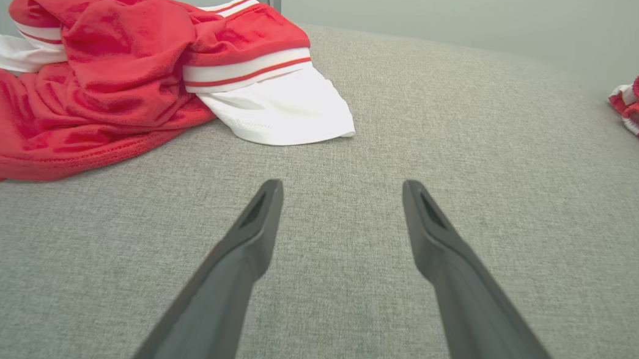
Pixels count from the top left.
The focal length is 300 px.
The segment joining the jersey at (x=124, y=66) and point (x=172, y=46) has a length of 0.033m.
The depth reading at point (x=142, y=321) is 0.138m.
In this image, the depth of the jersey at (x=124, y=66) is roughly 0.178m.
